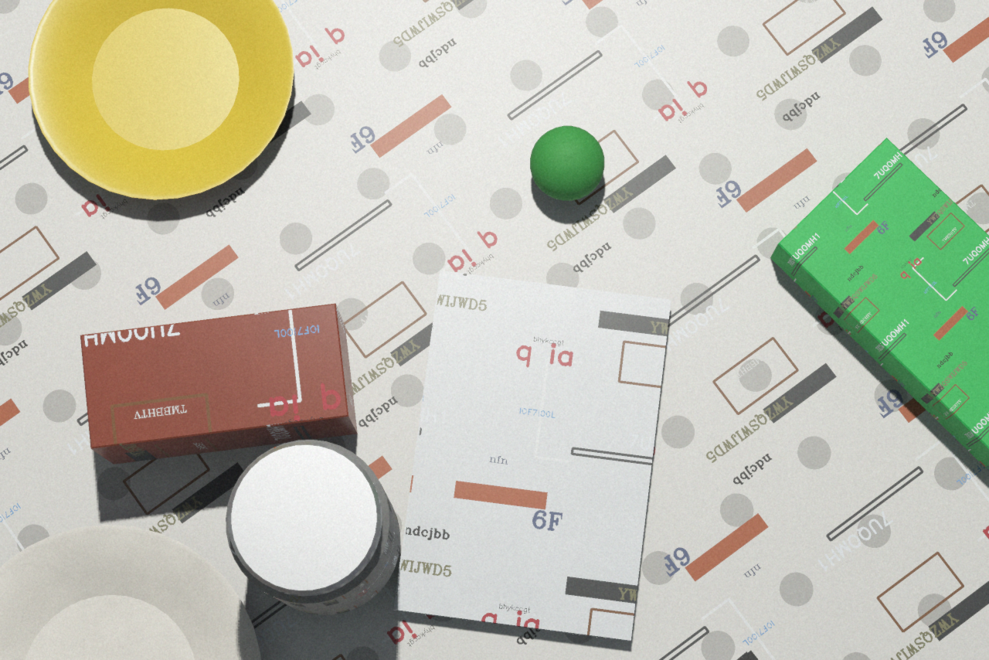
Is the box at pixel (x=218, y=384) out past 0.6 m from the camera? Yes.
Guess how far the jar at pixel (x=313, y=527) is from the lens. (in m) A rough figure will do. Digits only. 1.1
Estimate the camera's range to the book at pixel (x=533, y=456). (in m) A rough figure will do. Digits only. 1.2
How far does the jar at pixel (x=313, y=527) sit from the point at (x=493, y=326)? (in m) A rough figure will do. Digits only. 0.2
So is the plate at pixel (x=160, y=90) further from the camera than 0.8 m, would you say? Yes.
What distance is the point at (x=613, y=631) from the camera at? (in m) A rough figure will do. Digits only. 1.2
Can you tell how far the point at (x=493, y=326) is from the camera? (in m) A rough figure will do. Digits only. 1.3
